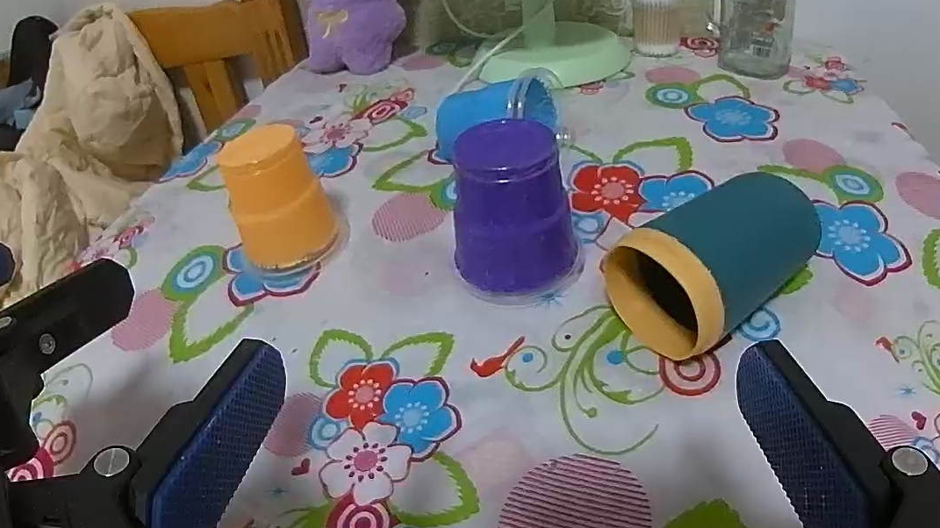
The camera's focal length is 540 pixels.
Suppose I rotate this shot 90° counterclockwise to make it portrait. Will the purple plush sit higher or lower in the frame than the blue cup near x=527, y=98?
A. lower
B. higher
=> A. lower
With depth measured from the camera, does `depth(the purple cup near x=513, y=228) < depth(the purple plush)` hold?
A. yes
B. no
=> A. yes
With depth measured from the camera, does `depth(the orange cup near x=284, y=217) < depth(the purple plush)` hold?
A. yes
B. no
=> A. yes
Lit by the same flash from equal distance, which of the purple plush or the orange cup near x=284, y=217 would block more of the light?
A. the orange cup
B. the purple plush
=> B. the purple plush
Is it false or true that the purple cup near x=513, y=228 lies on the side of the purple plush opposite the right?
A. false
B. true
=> A. false
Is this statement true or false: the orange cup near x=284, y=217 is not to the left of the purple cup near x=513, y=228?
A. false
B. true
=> A. false
